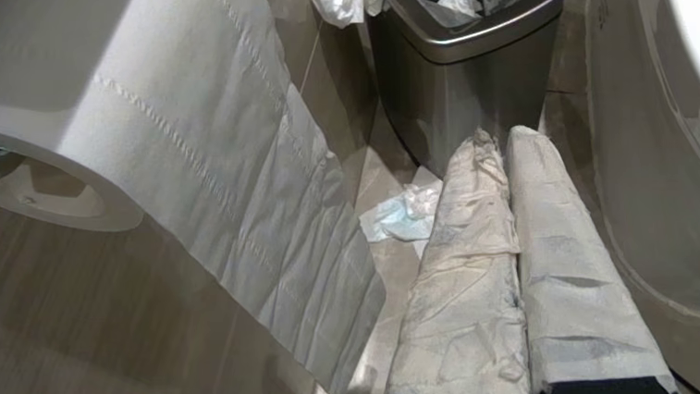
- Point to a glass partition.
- I can't tell, because I don't see any glass partition.
- Say the depth of the steel bin. I need it in cm. No need to be exact.
- 61 cm or so.
